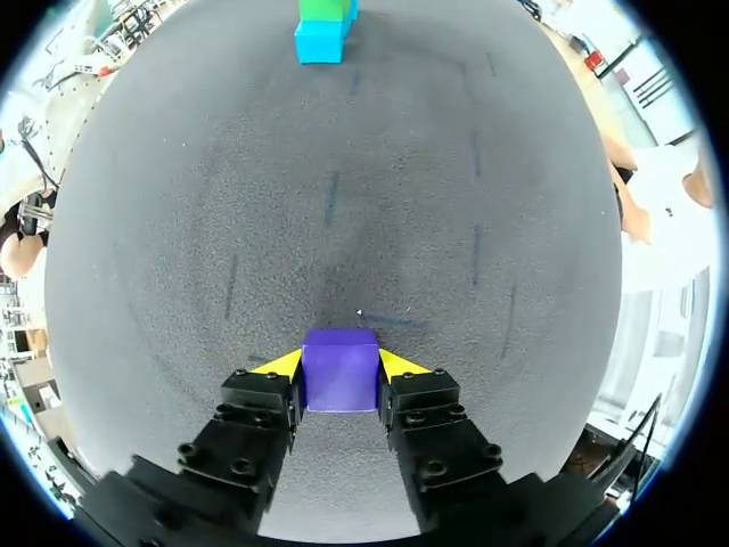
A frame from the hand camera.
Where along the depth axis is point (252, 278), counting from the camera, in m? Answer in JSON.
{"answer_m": 0.118}
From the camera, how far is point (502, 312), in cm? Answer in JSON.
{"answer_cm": 11.5}
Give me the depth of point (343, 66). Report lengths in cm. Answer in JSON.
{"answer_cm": 12.6}
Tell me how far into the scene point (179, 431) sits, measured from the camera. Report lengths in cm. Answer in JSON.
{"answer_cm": 11.1}
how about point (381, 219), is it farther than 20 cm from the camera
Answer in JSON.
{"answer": false}
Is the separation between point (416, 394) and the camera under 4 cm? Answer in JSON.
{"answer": false}
